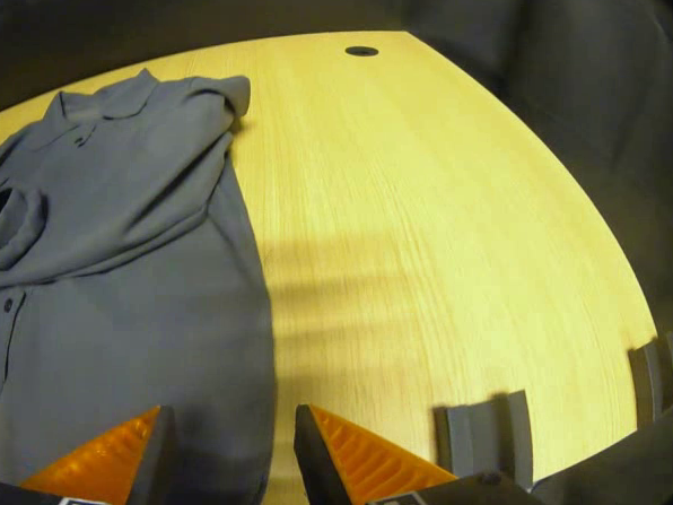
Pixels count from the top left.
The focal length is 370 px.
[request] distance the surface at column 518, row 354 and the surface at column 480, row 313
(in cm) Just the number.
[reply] 4.3
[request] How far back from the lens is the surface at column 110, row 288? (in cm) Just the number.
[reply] 23.0
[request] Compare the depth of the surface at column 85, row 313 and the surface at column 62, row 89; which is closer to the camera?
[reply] surface at column 85, row 313
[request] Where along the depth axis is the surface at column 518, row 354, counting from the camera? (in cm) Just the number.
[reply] 21.6
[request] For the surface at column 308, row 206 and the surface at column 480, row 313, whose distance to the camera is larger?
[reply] surface at column 308, row 206
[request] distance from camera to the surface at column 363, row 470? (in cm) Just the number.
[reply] 9.4
